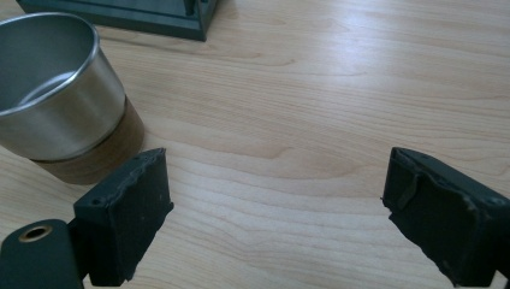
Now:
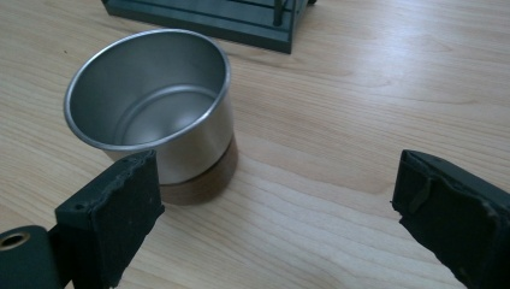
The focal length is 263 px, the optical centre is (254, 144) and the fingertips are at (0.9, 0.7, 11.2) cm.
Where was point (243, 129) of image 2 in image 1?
[154, 112]
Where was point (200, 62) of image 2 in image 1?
[86, 44]
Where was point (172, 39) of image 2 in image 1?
[53, 22]
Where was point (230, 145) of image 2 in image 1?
[124, 118]
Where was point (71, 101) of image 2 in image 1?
out of view
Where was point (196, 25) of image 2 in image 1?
[113, 19]
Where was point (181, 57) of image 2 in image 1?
[68, 41]
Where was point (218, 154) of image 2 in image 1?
[105, 126]
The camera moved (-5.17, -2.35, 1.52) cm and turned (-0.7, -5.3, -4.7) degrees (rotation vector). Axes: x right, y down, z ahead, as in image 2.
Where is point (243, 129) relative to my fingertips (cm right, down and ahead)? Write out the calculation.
In image 1: (154, 112)
Lens distortion: small
Without the rotation = (154, 112) rotated by (0.7, 5.3, 4.7) degrees = (184, 103)
Parallax in x = 184 - 243 = -59 px
Pixels from centre = 184 - 254 = -70 px
Depth = (focal length × move right - pixels from centre × move ahead) / parallax = (263 × (-5.17) - (-70) × 1.52) / (-59) = (-1359.71 - (-106.4)) / (-59) = -1253.31 / (-59) = 21.2 cm
Right of the camera = (x - centre x) × depth / focal length = (243 - 254) × 21.2 / 263 = -0.9 cm
Down from the camera = (y - centre y) × depth / focal length = (129 - 144) × 21.2 / 263 = -1.2 cm
From the fingertips = (right, down, depth) - fingertips = (-0.9, -1.2, 21.2) - (0.9, 0.7, 11.2) = (-1.8, -1.9, 10.0) cm
Would closing now pinch that exact spot? no
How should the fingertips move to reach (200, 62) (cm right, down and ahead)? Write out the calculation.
In image 1: (86, 44)
Lens distortion: small
Without the rotation = (86, 44) rotated by (0.7, 5.3, 4.7) degrees = (126, 34)
Parallax in x = 126 - 200 = -74 px
Pixels from centre = 126 - 254 = -128 px
Depth = (focal length × move right - pixels from centre × move ahead) / parallax = (263 × (-5.17) - (-128) × 1.52) / (-74) = (-1359.71 - (-194.56)) / (-74) = -1165.15 / (-74) = 15.7 cm
Right of the camera = (x - centre x) × depth / focal length = (200 - 254) × 15.7 / 263 = -3.2 cm
Down from the camera = (y - centre y) × depth / focal length = (62 - 144) × 15.7 / 263 = -4.9 cm
From the fingertips = (right, down, depth) - fingertips = (-3.2, -4.9, 15.7) - (0.9, 0.7, 11.2) = (-4.1, -5.6, 4.5) cm
Would closing now pinch that exact spot? no
